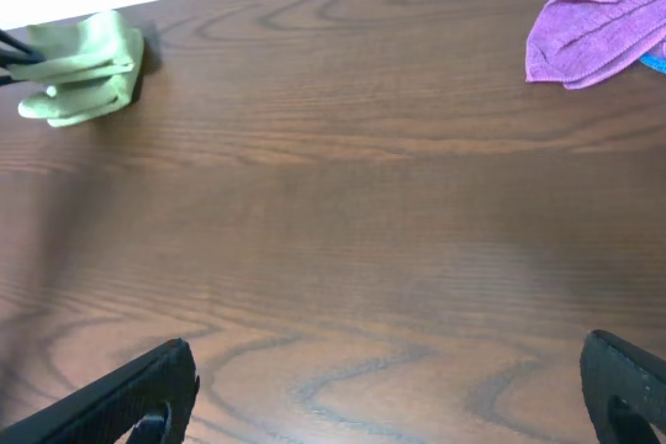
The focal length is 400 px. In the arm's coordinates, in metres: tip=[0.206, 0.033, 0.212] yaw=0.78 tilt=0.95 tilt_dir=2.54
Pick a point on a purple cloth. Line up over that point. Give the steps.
Purple cloth: at (592, 36)
Spot straight below the gripper: (460, 412)
Error right in the picture ≈ 0.150 m
Error up in the picture ≈ 0.302 m
Picture right, in the arm's axes = (cos(yaw), sin(yaw)) = (cos(0.78), sin(0.78)) = (0.711, 0.703)
Picture up, in the arm's axes = (-sin(yaw), cos(yaw)) = (-0.703, 0.711)
Move = error right * picture right + error up * picture up = 0.150 * (0.711, 0.703) + 0.302 * (-0.703, 0.711) = (-0.106, 0.320) m
New position = tip + move = (0.206, 0.033) + (-0.106, 0.320) = (0.100, 0.353) m
Distance to move = sqrt((-0.106)^2 + 0.320^2) = 0.337 m
Lined up already (within 0.02 m)? 0.337 >= 0.02, so no
